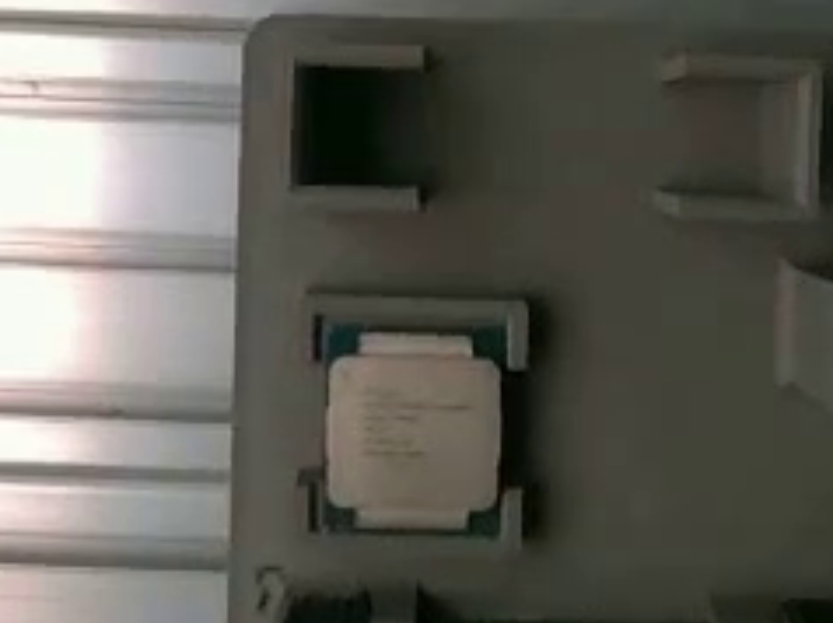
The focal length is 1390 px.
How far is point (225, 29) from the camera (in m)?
0.364
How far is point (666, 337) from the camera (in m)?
0.361
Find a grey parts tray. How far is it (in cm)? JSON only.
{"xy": [621, 180], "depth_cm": 36.0}
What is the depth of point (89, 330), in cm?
36.3
